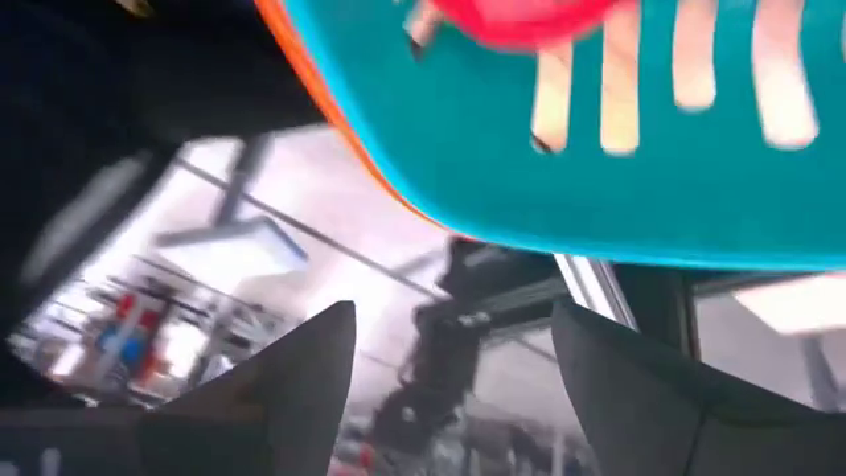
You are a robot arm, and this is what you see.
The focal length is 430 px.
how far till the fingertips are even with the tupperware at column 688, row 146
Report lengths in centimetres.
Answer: Looks like 6.3 cm.
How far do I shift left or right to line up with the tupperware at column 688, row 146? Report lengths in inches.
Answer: About 3.5 in right.
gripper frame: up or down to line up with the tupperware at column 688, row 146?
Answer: Move the gripper up.
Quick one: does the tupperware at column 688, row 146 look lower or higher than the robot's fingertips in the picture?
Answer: The tupperware at column 688, row 146 is higher in the picture.
